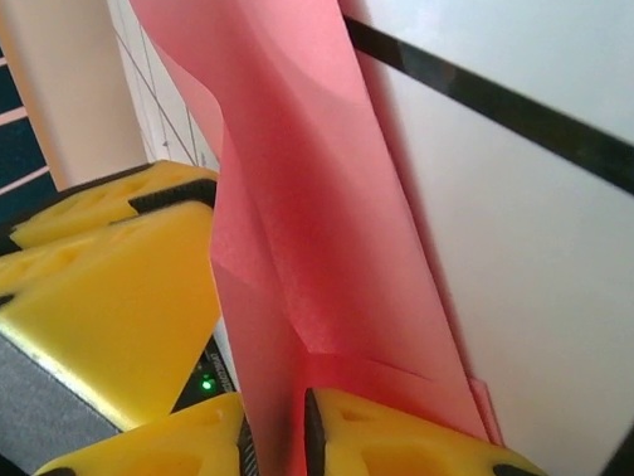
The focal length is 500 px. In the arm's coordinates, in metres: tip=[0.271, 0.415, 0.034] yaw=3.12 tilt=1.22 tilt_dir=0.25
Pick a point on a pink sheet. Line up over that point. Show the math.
Pink sheet: pixel (297, 176)
Where the gripper would land: (283, 415)
Offset right in the image ≈ -0.024 m, ignoring height (the point only appears right of the landing spot because of the viewpoint)
Offset up in the image ≈ 0.035 m
Image right, in the arm's axes = (cos(yaw), sin(yaw)) = (cos(3.12), sin(3.12)) = (-1.000, 0.022)
Image up, in the arm's axes = (-sin(yaw), cos(yaw)) = (-0.022, -1.000)
Move = offset right * image right + offset up * image up = -0.024 * (-1.000, 0.022) + 0.035 * (-0.022, -1.000) = (0.023, -0.036) m
Target = tip + move = (0.271, 0.415) + (0.023, -0.036) = (0.294, 0.379) m
Length of the move = sqrt(0.023^2 + (-0.036)^2) = 0.043 m
Lined up already (within 0.02 m)? 0.043 >= 0.02, so no
